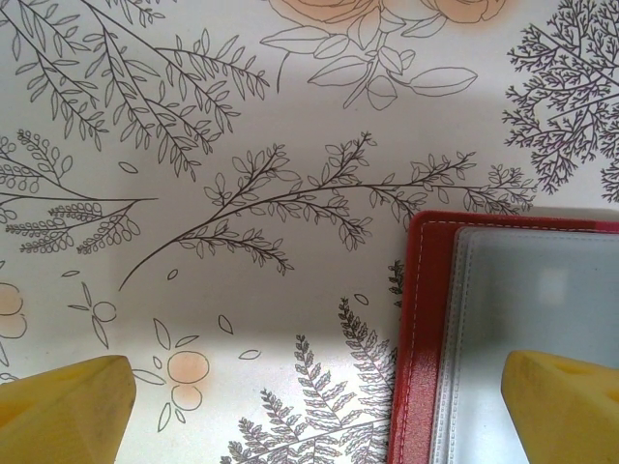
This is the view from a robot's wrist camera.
**Question:** if the hand moves 0.03 metres straight ahead, does it still fall short of the flower-printed table cloth at (242, 145)
Answer yes or no.
**Answer:** Yes

**Question:** Lateral offset, tool tip to the flower-printed table cloth at (242, 145)? Reply in plain English.
**Answer:** To be in line with the flower-printed table cloth at (242, 145), the fingertips should slide 0.023 metres to the left.

**Question:** Would you say the end effector should go up or down, in its camera view, to point directly at the flower-printed table cloth at (242, 145)? Reply in plain English.
**Answer:** For pointing at the flower-printed table cloth at (242, 145), the required shift in the wrist image is up.

